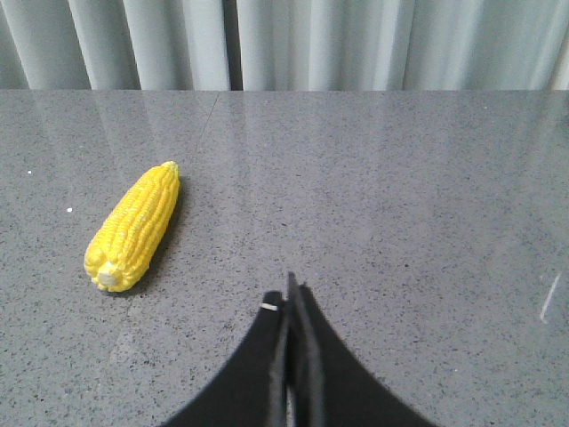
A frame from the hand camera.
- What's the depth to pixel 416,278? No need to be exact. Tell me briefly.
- Approximately 383 mm.
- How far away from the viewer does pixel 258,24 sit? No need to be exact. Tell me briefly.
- 698 mm from the camera.
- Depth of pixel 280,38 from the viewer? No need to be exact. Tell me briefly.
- About 717 mm.
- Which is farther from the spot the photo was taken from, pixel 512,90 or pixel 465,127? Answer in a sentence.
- That would be pixel 512,90.
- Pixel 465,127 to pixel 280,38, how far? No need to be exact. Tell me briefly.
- About 322 mm, straight-line.
